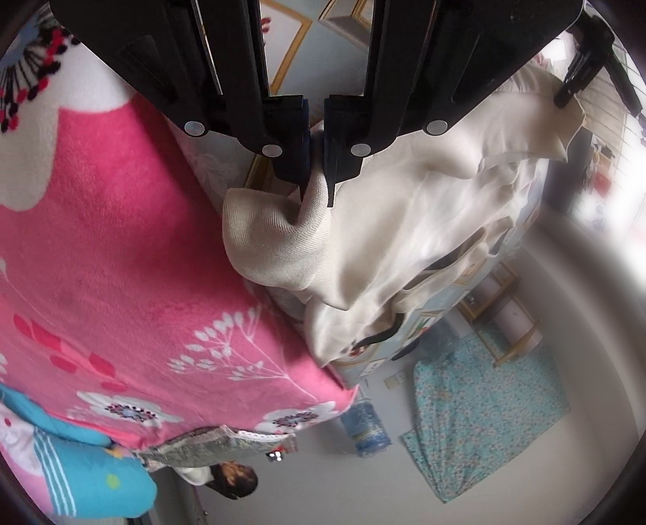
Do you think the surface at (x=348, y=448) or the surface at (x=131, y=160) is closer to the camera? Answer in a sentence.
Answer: Looking at the surface at (x=348, y=448) and the surface at (x=131, y=160), what sits nearer the lens is the surface at (x=131, y=160).
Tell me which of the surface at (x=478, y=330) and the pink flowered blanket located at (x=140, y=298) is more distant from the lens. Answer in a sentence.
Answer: Seen from the camera, of the surface at (x=478, y=330) and the pink flowered blanket located at (x=140, y=298) the further one is the surface at (x=478, y=330).
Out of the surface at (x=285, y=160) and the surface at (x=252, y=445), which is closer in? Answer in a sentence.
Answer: Of the surface at (x=285, y=160) and the surface at (x=252, y=445), the one in front from the camera's view is the surface at (x=285, y=160).
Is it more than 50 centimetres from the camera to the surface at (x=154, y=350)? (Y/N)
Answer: N
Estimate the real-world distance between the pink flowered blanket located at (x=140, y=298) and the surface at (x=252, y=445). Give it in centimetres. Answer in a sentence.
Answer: distance from the pink flowered blanket located at (x=140, y=298) to the surface at (x=252, y=445) is roughly 59.2 centimetres
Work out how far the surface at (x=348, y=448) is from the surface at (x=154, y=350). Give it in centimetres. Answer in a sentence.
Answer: Measured point to point, the surface at (x=348, y=448) and the surface at (x=154, y=350) are 186.2 centimetres apart.
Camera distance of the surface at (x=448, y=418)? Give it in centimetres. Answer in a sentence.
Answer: The depth of the surface at (x=448, y=418) is 134.4 centimetres.
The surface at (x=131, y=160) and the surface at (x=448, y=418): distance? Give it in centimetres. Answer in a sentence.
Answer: The estimated distance from the surface at (x=448, y=418) to the surface at (x=131, y=160) is 204.9 centimetres.
